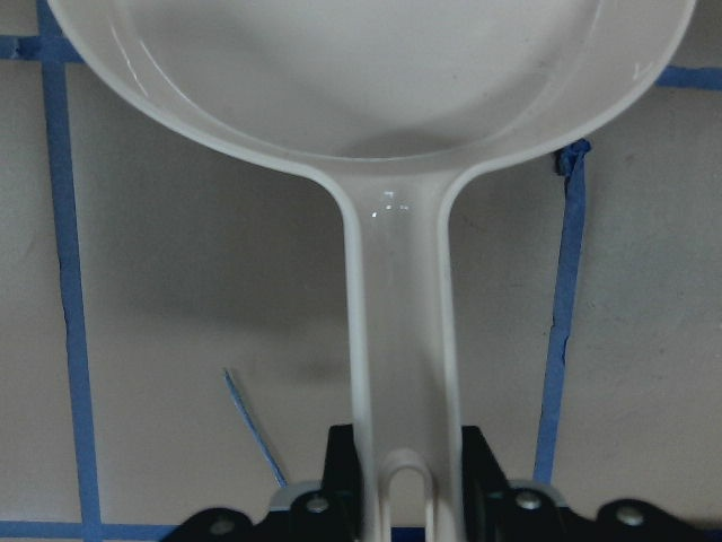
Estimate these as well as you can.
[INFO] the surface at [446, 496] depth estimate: 14.6 cm
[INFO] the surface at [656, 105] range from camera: 24.0 cm
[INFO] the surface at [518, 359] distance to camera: 26.3 cm
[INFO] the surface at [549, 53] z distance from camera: 22.0 cm
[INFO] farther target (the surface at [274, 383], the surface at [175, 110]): the surface at [274, 383]
